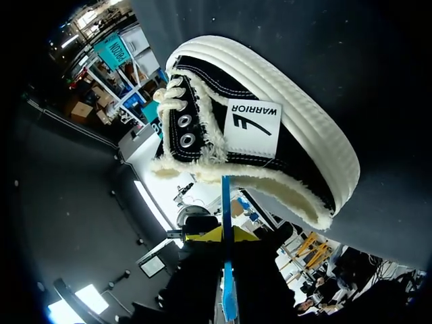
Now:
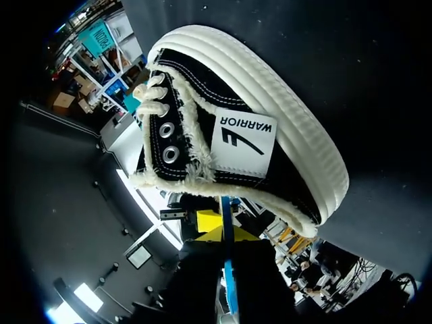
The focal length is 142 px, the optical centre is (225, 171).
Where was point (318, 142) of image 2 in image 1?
[322, 124]
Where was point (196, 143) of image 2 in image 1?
[210, 129]
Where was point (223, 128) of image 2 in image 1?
[234, 114]
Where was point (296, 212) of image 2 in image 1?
[307, 193]
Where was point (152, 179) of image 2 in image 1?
[169, 161]
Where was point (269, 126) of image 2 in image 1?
[274, 110]
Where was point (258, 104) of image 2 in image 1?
[264, 94]
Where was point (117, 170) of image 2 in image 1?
[135, 181]
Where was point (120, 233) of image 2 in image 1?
[135, 242]
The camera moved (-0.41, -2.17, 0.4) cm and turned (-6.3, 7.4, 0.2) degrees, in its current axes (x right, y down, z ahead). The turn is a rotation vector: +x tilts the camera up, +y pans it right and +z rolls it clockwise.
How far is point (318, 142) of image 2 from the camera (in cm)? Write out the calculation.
Same point in image 1: (322, 124)
Lens distortion: too large to triangulate
Depth by eye ≈ 7.2 cm
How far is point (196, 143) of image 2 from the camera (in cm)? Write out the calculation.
Same point in image 1: (210, 129)
Lens distortion: small
With the camera's turn undone = (210, 129) rotated by (6.3, -7.4, -0.2) degrees = (190, 110)
Shift in y = 110 − 143 = -33 px
Pixels from centre = 110 − 171 = -61 px
Depth = (focal length × move down − pixels from centre × move ahead) / shift = (142 × (-2.17) − (-61) × 0.4) / (-33) = (-308.14 − (-24.4)) / (-33) = -283.74 / (-33) = 8.6 cm
